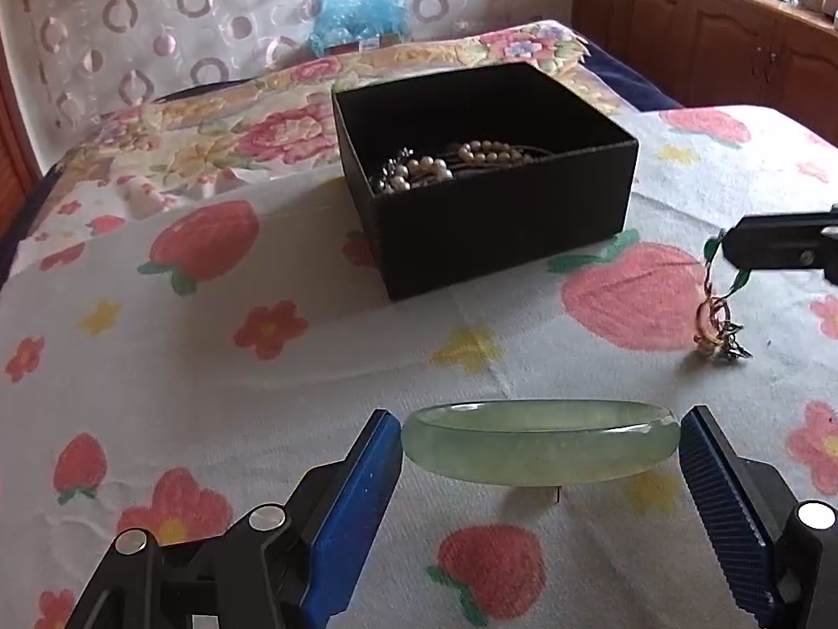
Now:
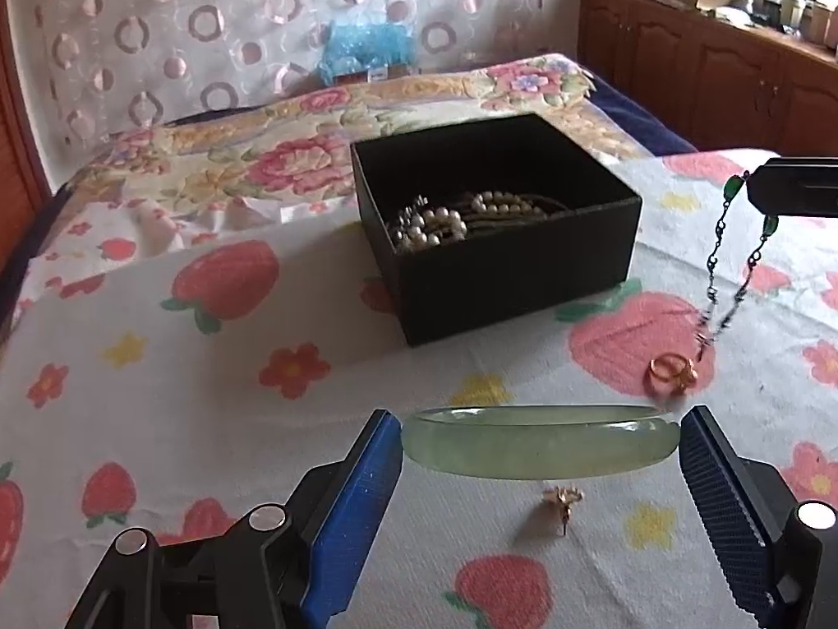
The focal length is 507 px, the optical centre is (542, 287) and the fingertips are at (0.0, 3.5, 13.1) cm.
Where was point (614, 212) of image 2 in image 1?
[609, 154]
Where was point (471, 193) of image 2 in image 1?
[459, 143]
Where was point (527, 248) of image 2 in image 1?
[515, 191]
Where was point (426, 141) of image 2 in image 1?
[410, 89]
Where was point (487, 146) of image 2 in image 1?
[474, 94]
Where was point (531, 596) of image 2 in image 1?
[522, 570]
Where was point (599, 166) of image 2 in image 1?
[593, 110]
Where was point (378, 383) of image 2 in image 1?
[357, 339]
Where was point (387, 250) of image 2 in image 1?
[366, 197]
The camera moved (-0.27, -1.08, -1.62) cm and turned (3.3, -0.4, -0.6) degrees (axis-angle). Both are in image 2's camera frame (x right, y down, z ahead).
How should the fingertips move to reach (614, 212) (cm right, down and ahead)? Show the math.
Match in image 1: (609, 154)
Lens distortion: too large to triangulate
Depth ≈ 24.6 cm
Right of the camera = (x − centre x) × depth / focal length = (614 − 542) × 24.6 / 507 = 3.5 cm
Down from the camera = (y − centre y) × depth / focal length = (212 − 287) × 24.6 / 507 = -3.6 cm
From the fingertips = (right, down, depth) − fingertips = (3.5, -3.6, 24.6) − (0.0, 3.5, 13.1) = (3.5, -7.1, 11.5) cm
Between the fingers? no
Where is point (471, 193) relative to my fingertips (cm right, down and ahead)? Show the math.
Match in image 1: (459, 143)
Lens distortion: too large to triangulate
Depth ≈ 33.2 cm
Right of the camera = (x − centre x) × depth / focal length = (471 − 542) × 33.2 / 507 = -4.6 cm
Down from the camera = (y − centre y) × depth / focal length = (193 − 287) × 33.2 / 507 = -6.2 cm
From the fingertips = (right, down, depth) − fingertips = (-4.6, -6.2, 33.2) − (0.0, 3.5, 13.1) = (-4.6, -9.7, 20.1) cm
Between the fingers? no
